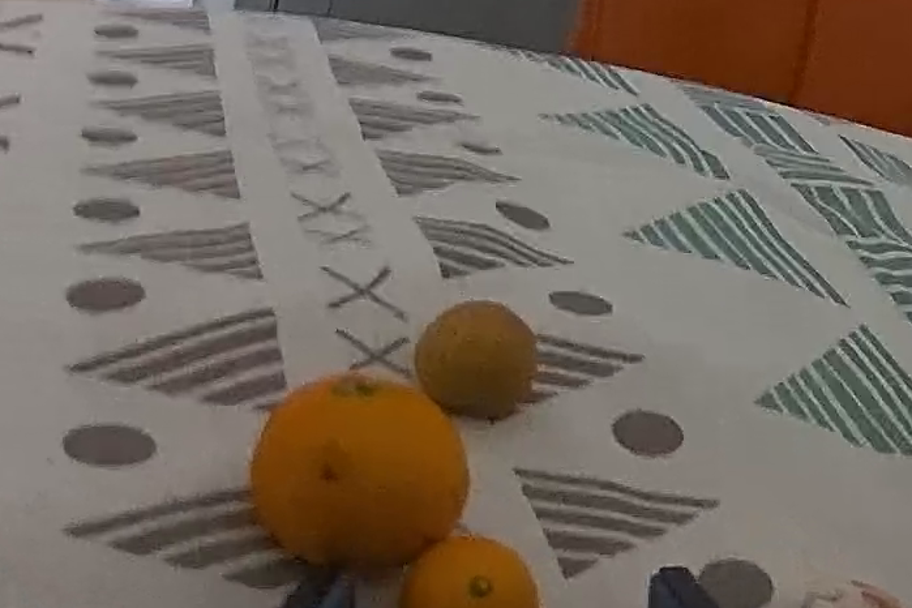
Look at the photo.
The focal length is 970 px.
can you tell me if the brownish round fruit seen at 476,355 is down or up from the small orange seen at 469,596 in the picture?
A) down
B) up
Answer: B
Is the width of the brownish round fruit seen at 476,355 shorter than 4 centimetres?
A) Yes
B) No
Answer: A
